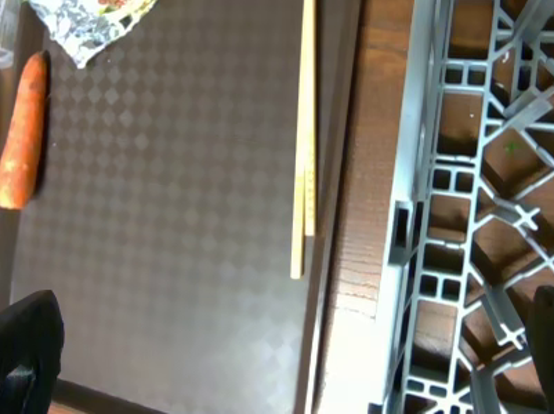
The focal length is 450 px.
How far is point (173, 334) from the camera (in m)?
0.347
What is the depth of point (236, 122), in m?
0.339
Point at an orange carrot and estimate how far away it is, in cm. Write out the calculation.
Position in the image: (20, 159)
Edge pixels: (8, 207), (46, 59)
Apparent size = sqrt((46 - 8)^2 + (207 - 59)^2) = 153 px
True size: about 13.1 cm
Depth = focal length * true size / apparent size = 450 * 13.1 / 153 = 38.5 cm
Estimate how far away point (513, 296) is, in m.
0.278
